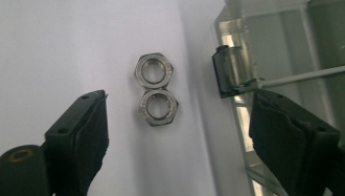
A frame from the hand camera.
From the open grey compartment box located at [272, 32] to the point at [315, 178] it is 114 mm.
Of the open grey compartment box located at [272, 32] and the point at [315, 178], the one farther from the camera is the open grey compartment box located at [272, 32].
In this image, the depth of the point at [145, 68] is roughly 143 mm.
The segment joining the point at [118, 20] and the point at [106, 0] has a length of 16 mm.
The range from the camera to the point at [215, 95] is 148 mm.
The range from the camera to the point at [106, 0] is 143 mm.
The camera sees the point at [118, 20] at a depth of 144 mm.
